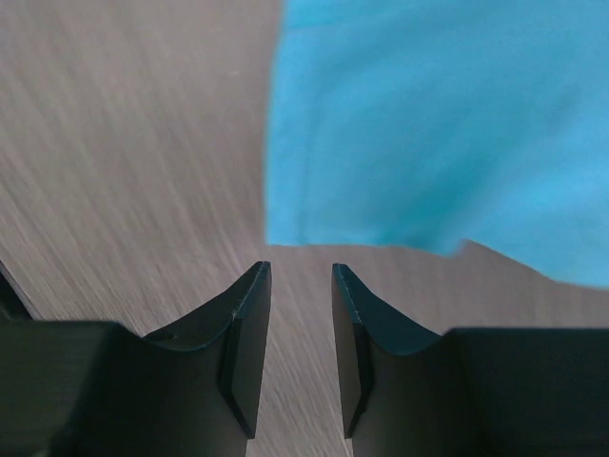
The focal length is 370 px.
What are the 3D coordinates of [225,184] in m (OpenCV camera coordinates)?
(-0.039, -0.021, 0.183)

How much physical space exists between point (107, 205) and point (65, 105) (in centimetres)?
5.0

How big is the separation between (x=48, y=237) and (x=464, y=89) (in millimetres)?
223

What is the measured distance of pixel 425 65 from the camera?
15.6 cm

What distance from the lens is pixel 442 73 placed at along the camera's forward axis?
0.514ft

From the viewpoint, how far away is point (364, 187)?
18.0 cm

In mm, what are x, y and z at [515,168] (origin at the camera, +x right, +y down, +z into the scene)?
(97, -28, 172)

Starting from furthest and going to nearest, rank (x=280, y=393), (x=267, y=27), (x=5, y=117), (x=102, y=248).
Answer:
1. (x=280, y=393)
2. (x=102, y=248)
3. (x=5, y=117)
4. (x=267, y=27)

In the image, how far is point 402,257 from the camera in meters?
0.195

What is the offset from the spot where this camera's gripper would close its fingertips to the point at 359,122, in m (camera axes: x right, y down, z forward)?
(0.027, -0.065, 0.018)

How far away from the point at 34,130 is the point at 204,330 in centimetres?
16.0

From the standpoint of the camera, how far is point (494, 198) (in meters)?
0.179

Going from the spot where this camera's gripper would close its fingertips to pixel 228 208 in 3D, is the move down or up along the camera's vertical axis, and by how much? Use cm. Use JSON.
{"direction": "up", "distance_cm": 2.8}

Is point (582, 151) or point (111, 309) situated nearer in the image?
point (582, 151)

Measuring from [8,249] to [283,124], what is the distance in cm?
17.1

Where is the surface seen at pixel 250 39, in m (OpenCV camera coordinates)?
(-0.023, -0.079, 0.154)

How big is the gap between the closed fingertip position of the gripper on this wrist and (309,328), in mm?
81

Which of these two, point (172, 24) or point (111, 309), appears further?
point (111, 309)

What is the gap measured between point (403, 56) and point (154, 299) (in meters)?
0.182

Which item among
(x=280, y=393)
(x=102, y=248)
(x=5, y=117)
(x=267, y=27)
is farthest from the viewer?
(x=280, y=393)

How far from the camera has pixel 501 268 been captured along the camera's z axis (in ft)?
0.639

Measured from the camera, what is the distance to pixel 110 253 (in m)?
0.204

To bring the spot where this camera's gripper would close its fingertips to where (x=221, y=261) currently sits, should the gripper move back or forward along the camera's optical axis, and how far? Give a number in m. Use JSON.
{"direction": "forward", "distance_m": 0.053}

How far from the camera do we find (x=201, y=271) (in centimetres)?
20.5

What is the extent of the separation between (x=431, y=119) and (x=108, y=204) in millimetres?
164

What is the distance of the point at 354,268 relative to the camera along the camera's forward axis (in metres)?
0.200

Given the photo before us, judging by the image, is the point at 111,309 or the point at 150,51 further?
the point at 111,309
